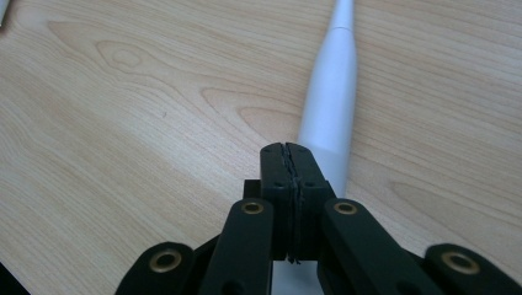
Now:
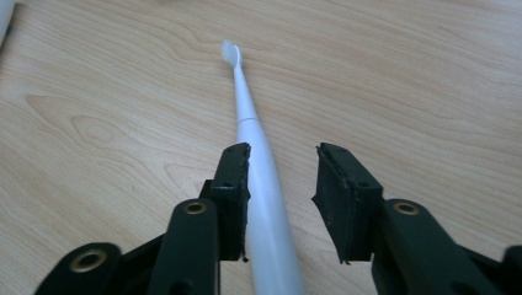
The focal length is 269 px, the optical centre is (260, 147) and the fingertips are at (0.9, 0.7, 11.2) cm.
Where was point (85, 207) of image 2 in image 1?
[113, 133]
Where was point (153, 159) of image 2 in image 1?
[187, 83]
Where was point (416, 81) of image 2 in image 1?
out of view
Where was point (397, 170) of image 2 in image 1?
[486, 92]
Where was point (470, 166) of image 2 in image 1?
out of view
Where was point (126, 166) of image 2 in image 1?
[156, 91]
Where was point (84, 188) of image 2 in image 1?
[111, 114]
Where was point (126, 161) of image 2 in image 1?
[156, 86]
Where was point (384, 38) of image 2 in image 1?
out of view
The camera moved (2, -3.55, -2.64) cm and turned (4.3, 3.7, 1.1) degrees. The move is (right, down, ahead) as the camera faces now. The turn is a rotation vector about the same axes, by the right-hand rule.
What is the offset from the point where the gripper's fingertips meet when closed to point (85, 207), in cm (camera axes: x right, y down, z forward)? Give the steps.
Match in image 1: (113, 133)
Lens distortion: small
Corrected for the turn = (113, 133) rotated by (-4.3, -3.7, -1.1) degrees = (90, 156)
Disparity in y = 156 − 207 = -51 px
Pixels from centre = 156 − 147 = 9 px
Depth = (focal length × move down − pixels from centre × move ahead) ÷ disparity = (269 × (-3.55) − 9 × (-2.64)) ÷ (-51) = (-954.95 − (-23.76)) ÷ (-51) = -931.19 ÷ (-51) = 18.3 cm
Right of the camera = (x − centre x) × depth ÷ focal length = (85 − 260) × 18.3 ÷ 269 = -11.9 cm
Down from the camera = (y − centre y) × depth ÷ focal length = (207 − 147) × 18.3 ÷ 269 = 4.1 cm
From the fingertips = (right, down, depth) − fingertips = (-11.9, 4.1, 18.3) − (0.9, 0.7, 11.2) = (-12.8, 3.4, 7.1) cm
Between the fingers? no
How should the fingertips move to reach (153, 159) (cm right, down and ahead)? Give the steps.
Match in image 1: (187, 83)
Lens distortion: small
Corrected for the turn = (187, 83) rotated by (-4.3, -3.7, -1.1) degrees = (168, 105)
Disparity in y = 105 − 159 = -54 px
Pixels from centre = 105 − 147 = -42 px
Depth = (focal length × move down − pixels from centre × move ahead) ÷ disparity = (269 × (-3.55) − (-42) × (-2.64)) ÷ (-54) = (-954.95 − 110.88) ÷ (-54) = -1065.83 ÷ (-54) = 19.7 cm
Right of the camera = (x − centre x) × depth ÷ focal length = (153 − 260) × 19.7 ÷ 269 = -7.8 cm
Down from the camera = (y − centre y) × depth ÷ focal length = (159 − 147) × 19.7 ÷ 269 = 0.9 cm
From the fingertips = (right, down, depth) − fingertips = (-7.8, 0.9, 19.7) − (0.9, 0.7, 11.2) = (-8.7, 0.2, 8.5) cm
Between the fingers? no
